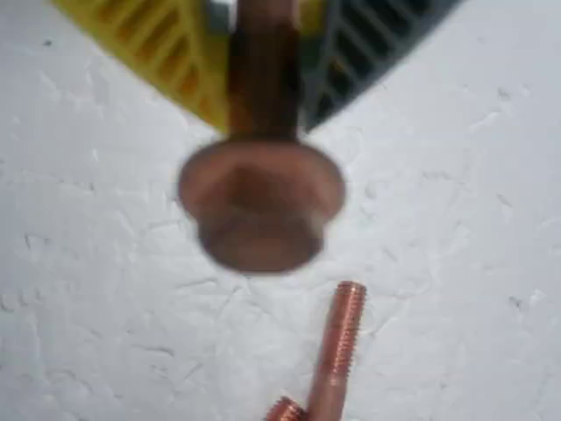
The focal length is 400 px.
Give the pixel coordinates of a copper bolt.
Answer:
(260, 197)

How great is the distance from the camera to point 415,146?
23.3 centimetres

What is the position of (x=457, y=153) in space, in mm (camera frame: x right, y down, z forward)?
(106, -29, 228)

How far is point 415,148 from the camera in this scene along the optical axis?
233mm

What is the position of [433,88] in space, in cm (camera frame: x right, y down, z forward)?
(9.3, -6.7, 22.9)

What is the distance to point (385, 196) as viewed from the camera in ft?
0.79

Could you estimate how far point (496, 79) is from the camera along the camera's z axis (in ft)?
0.72

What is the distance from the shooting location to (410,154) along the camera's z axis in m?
0.23

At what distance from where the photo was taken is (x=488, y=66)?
0.725 feet

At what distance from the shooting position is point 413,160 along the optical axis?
234 mm

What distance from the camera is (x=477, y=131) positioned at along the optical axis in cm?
22.4
